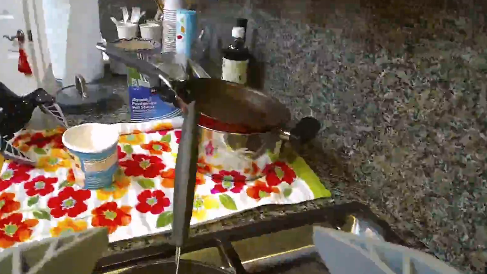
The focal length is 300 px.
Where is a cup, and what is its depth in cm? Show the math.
Position in the image: (101, 168)
Edge pixels: (91, 123), (91, 188)
Apparent size = 188 - 123 = 65 px
True size ~ 11.2 cm
Depth = focal length * true size / apparent size = 300 * 11.2 / 65 = 51.7 cm
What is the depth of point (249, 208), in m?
0.46
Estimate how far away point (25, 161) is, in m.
0.52
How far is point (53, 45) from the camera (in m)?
0.86
